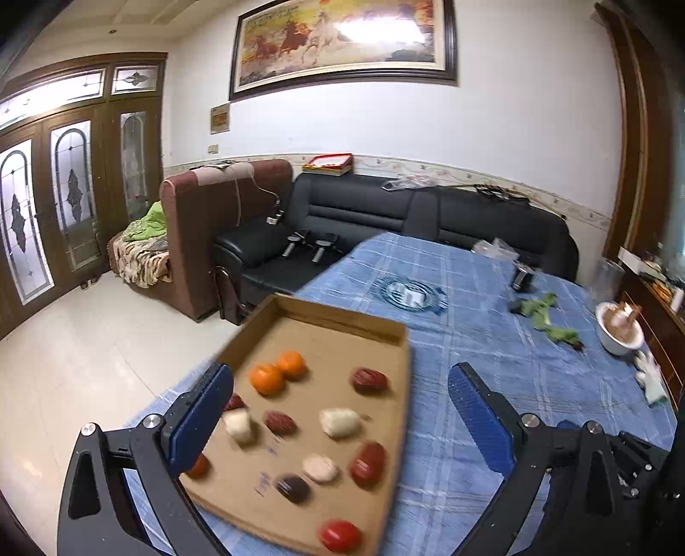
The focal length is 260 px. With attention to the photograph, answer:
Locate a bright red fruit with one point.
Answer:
(341,536)

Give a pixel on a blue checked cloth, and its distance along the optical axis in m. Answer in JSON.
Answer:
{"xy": [484, 342], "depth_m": 0.382}

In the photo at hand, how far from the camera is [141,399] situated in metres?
0.978

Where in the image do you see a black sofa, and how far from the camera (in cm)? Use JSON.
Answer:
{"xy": [364, 210], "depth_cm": 148.6}

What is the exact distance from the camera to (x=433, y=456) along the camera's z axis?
0.220m

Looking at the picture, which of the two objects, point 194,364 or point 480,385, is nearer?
point 480,385

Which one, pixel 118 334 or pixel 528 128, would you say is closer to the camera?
pixel 528 128

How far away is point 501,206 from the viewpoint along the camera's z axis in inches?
47.49

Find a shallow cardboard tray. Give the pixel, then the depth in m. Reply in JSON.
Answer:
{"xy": [377, 327], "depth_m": 0.368}

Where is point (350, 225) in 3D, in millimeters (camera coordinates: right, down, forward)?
(55, -365, 1519)

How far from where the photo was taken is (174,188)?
1.080 metres

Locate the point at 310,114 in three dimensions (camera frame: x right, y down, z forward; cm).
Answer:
(-22.7, -127.2, 162.7)

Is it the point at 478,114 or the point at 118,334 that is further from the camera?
the point at 118,334

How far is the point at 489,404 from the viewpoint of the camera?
0.075 meters

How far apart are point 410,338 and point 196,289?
1.455 meters

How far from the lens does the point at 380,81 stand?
131.8 centimetres

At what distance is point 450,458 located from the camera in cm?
21.6

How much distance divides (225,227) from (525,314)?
1.543 m

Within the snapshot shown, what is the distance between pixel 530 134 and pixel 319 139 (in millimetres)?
1441

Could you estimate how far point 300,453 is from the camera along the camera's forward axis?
217 mm

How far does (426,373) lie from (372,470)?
0.173 meters
